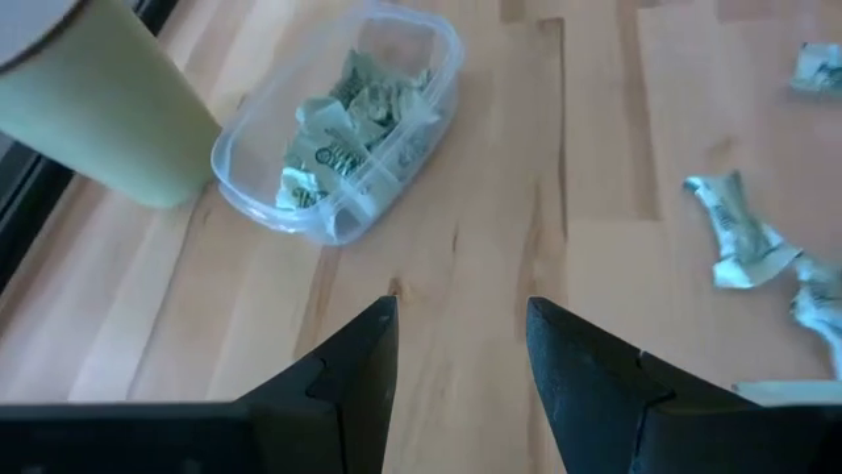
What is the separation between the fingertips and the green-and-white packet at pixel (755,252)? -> 5.8 inches
